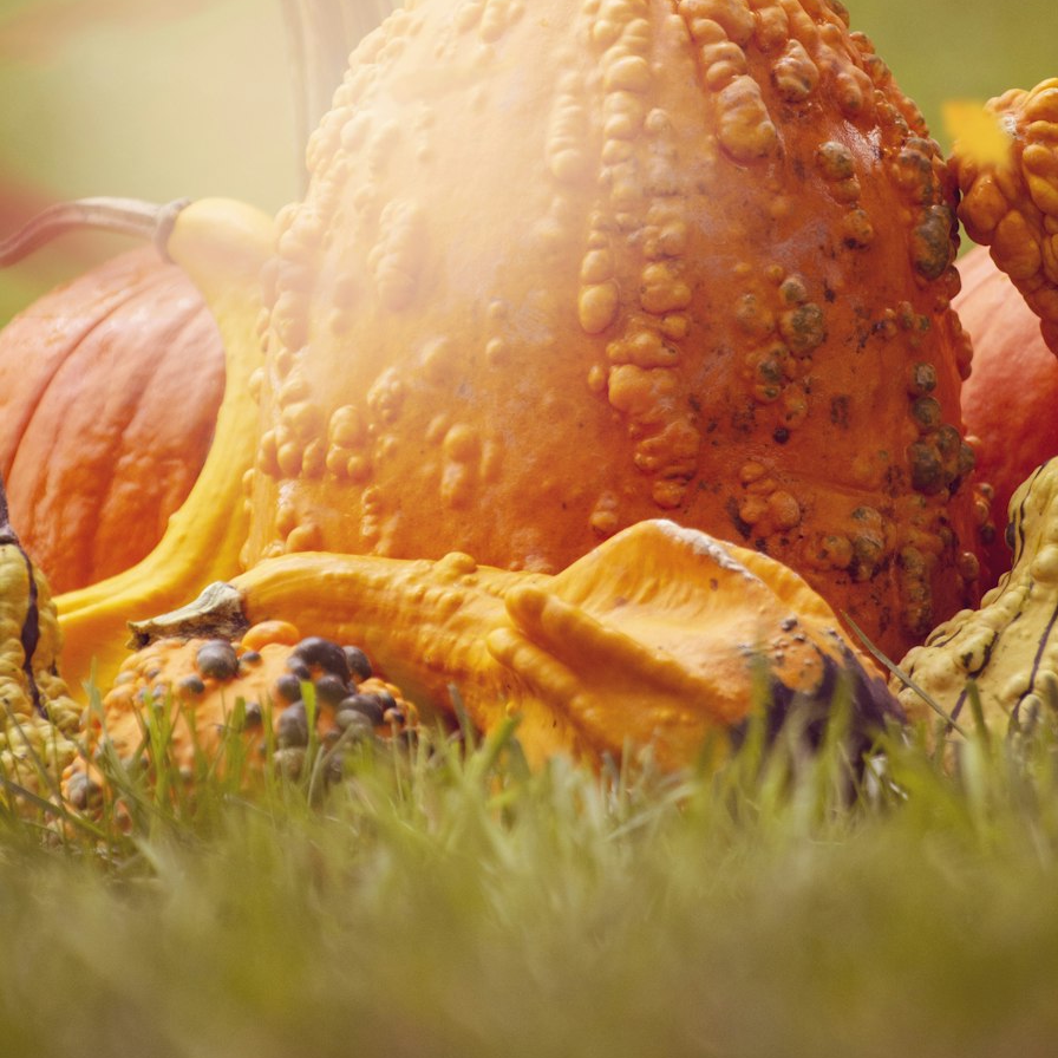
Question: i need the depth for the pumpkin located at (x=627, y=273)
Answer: 0.692 meters

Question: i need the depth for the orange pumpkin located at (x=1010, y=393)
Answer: 0.833 meters

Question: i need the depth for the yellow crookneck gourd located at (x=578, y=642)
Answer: 0.601 meters

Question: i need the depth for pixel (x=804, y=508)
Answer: 0.696 meters

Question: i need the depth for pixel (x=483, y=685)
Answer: 0.640 meters

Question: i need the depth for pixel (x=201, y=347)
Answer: 0.912 meters

